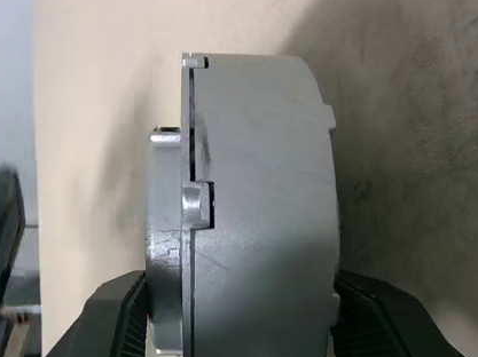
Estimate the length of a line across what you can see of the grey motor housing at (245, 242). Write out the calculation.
Physical size ≈ 3.6 cm
Edges: (147, 242), (337, 242)
Size in the image = 337 - 147 = 190 px
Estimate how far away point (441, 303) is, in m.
0.091
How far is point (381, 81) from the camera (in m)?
0.104
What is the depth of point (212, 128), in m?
0.086
